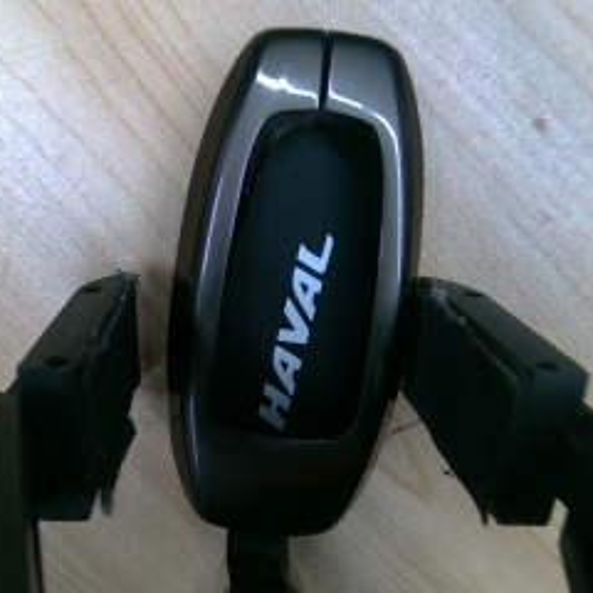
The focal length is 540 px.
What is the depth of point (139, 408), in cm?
11.7
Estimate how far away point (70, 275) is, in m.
0.109
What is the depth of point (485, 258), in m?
0.107
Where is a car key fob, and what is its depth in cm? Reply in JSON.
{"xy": [297, 260], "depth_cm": 9.5}
